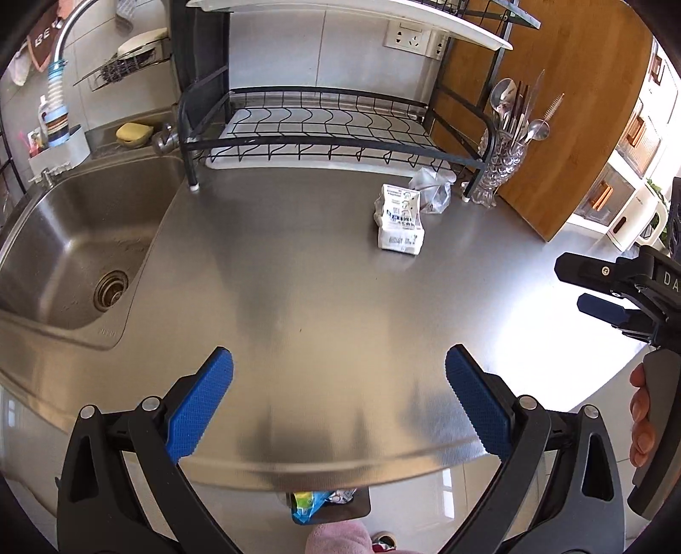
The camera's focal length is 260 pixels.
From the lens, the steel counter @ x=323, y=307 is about 0.228m away.
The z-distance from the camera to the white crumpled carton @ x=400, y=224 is 0.275m.
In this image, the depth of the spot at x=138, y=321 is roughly 0.188m.
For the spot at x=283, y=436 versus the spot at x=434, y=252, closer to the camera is the spot at x=283, y=436.
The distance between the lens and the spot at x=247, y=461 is 0.143m.
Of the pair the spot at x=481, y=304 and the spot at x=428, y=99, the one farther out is the spot at x=428, y=99.
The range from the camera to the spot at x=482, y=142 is 0.314m.
